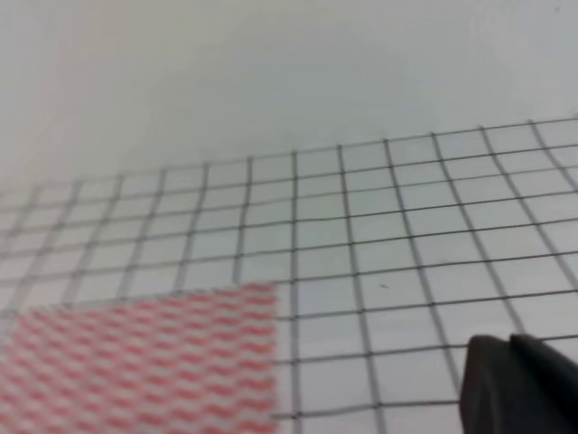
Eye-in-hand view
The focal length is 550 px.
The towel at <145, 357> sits 35.7 cm from the camera.
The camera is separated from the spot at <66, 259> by 46.7 cm.
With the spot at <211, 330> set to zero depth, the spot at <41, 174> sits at 20.6 cm.
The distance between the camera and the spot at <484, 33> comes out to 49.3 cm.
